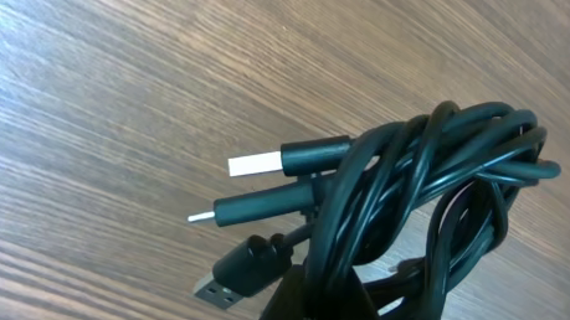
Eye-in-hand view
What is the true 3D distance from the spot at x=206, y=19 to the spot at x=342, y=132? Tell me briefly. roughly 0.108 m
What is the true 3D distance from the spot at x=309, y=81 to the spot at x=171, y=207? Tell me briefly. roughly 0.112 m
What is the true 3D distance from the spot at x=145, y=106 to the spot at x=451, y=315? Tell me briefly. roughly 0.256 m
Taking the spot at x=171, y=207 as the reference, how far behind it is the spot at x=534, y=264 in depth? Tell me briefly. Looks like 0.100 m.
For this image, determine the depth of the spot at x=342, y=132. Tell me briefly. Around 0.264 m.
Please tell me the depth of the spot at x=206, y=19 as seen from the camera. Answer in a sentence. I'd estimate 0.234 m.
